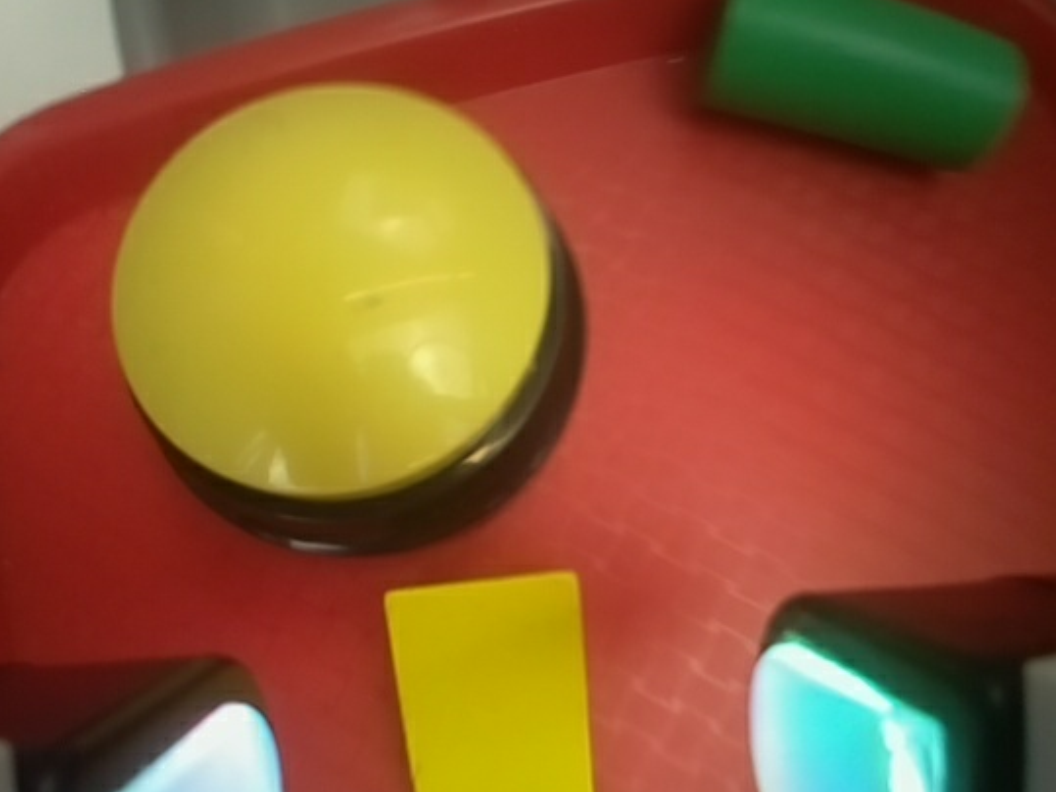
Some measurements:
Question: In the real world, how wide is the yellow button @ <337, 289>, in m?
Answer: 0.068 meters.

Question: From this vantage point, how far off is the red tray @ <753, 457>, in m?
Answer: 0.130 meters.

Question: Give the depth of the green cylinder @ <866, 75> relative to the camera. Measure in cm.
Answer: 12.0 centimeters.

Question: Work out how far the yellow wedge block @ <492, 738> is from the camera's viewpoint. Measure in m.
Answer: 0.103 meters.

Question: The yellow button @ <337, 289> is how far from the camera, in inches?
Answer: 3.9 inches.

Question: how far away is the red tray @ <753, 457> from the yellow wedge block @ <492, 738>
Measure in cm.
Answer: 7.3 centimeters.

